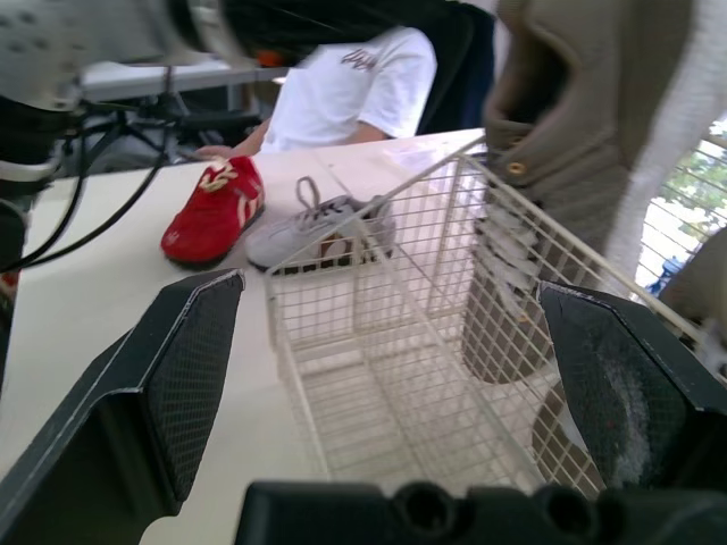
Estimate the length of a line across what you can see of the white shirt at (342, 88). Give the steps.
Physical span ≈ 33.5 cm
Edge pixels: (278, 96), (433, 78)
Span in pixels = √((433 − 278)² + (96 − 78)²) = 156 px
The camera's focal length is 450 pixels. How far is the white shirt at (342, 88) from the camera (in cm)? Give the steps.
Depth = focal length × physical span / span in pixels = 450 × 33.5 / 156 = 96.6 cm
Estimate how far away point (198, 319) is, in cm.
7.5
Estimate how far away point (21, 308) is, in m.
0.408
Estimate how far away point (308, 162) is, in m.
0.646
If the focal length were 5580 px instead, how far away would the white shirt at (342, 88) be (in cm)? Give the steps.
Depth = focal length × physical span / span in pixels = 5580 × 33.5 / 156 = 1198.3 cm
